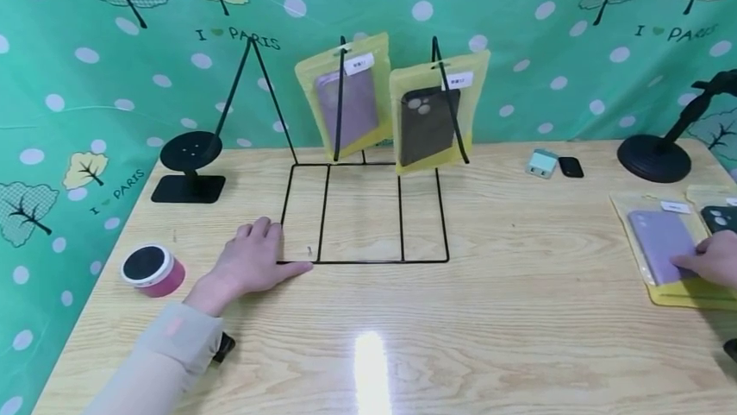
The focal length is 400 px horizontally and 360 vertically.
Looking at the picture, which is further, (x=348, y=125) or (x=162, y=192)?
(x=162, y=192)

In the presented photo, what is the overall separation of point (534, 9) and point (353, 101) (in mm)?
264

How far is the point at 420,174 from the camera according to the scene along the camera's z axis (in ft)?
2.247

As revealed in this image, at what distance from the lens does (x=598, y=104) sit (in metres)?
0.650

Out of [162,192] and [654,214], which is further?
[162,192]

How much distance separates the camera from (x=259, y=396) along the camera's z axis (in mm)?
499

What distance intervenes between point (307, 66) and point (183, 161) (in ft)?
0.927

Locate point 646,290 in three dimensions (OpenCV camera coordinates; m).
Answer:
(0.374, 0.121, 0.548)

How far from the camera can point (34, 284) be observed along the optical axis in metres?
0.582

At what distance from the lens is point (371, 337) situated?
53.1cm

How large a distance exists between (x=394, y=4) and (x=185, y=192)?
47.4 cm

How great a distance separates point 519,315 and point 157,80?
0.641 meters

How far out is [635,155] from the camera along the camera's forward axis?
0.665 meters

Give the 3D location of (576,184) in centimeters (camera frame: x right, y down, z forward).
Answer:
(34.8, -4.4, 66.6)

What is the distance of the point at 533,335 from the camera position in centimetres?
52.5

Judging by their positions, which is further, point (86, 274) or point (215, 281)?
point (86, 274)

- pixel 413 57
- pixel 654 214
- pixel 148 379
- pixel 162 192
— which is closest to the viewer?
pixel 148 379

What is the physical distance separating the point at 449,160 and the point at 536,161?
188 mm

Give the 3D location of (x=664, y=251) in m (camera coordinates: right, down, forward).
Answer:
(0.421, 0.067, 0.571)

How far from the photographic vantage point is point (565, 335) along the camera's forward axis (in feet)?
1.720

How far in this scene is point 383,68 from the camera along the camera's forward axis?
0.499 metres

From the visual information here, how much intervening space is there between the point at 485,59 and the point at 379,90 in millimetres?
146

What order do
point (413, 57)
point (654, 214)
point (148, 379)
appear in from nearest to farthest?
1. point (148, 379)
2. point (413, 57)
3. point (654, 214)
